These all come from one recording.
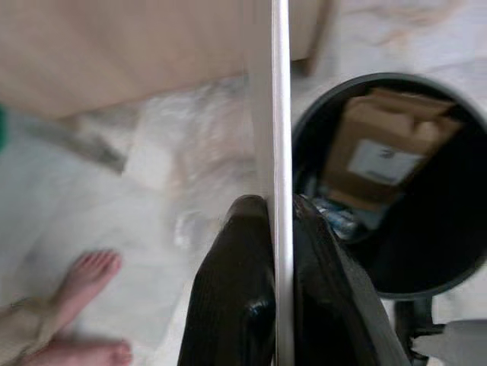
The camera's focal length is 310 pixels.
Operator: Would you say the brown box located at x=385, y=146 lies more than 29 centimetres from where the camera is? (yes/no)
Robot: yes
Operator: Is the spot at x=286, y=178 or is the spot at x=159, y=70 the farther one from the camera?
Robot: the spot at x=159, y=70
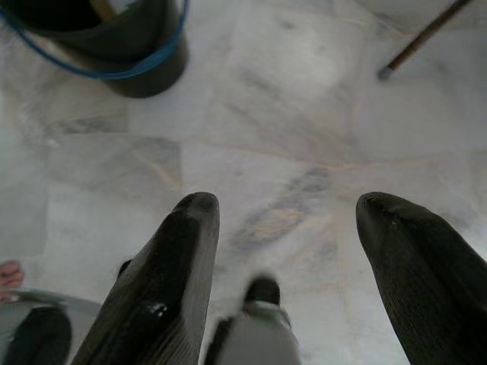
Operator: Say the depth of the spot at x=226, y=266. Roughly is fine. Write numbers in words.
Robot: sixty-six centimetres
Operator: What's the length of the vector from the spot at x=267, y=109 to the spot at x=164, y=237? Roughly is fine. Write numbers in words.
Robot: sixty-six centimetres
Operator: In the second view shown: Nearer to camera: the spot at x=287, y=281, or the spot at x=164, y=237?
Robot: the spot at x=164, y=237
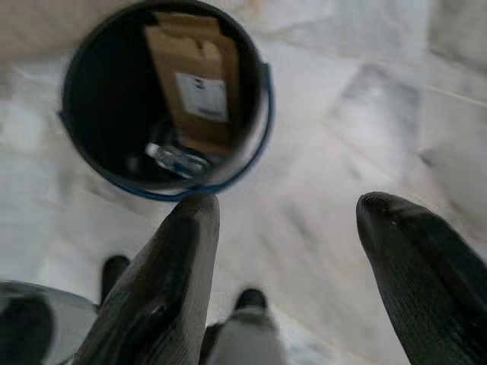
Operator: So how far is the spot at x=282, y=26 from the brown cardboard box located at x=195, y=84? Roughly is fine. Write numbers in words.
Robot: thirty-one centimetres
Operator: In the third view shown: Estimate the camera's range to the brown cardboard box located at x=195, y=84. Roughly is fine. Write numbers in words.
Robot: fifty-five centimetres
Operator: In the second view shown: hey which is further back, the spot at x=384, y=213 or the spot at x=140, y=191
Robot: the spot at x=140, y=191
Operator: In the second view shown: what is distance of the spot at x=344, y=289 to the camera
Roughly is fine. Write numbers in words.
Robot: sixty-three centimetres
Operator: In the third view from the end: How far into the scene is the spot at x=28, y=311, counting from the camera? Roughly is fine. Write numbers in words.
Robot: fifty-two centimetres
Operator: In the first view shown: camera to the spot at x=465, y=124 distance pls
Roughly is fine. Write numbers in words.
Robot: forty-one centimetres
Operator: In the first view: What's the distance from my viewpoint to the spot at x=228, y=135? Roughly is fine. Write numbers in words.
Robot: sixty-seven centimetres
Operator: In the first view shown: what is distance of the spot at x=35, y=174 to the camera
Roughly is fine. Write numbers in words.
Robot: eighty-two centimetres
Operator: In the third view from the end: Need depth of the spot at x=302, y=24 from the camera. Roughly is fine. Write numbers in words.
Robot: fifty-two centimetres
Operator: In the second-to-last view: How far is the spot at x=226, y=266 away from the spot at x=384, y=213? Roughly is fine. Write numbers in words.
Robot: sixty-one centimetres
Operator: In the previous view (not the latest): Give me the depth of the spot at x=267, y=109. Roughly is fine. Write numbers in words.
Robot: seventy centimetres
